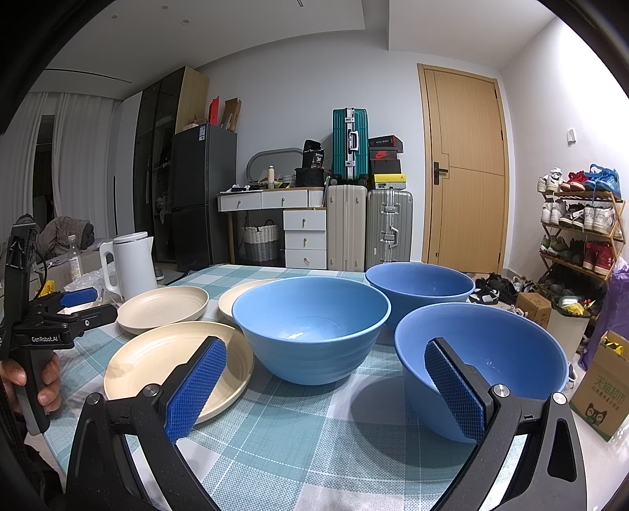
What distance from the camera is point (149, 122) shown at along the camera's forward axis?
7.059 feet

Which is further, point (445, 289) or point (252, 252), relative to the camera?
point (252, 252)

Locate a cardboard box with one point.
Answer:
(600,397)

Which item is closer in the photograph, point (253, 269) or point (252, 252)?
point (253, 269)

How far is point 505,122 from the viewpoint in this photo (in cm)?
182.0

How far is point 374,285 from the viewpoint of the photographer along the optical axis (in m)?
0.357

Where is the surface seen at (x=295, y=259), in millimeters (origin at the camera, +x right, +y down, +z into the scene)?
(-278, -103, 2216)

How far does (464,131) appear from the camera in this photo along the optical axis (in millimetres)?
2002

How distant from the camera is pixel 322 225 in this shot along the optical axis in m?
2.059

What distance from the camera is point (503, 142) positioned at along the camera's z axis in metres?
1.906

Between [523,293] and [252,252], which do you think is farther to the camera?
[252,252]

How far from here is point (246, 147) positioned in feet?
8.205

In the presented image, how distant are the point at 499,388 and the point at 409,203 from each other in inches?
78.47

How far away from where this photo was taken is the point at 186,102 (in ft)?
6.876

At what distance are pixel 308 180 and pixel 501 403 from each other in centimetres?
215.1

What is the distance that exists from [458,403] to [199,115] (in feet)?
11.697

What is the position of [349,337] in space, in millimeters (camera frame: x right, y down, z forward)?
(21, 58, 207)

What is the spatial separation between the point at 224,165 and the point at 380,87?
1.956m
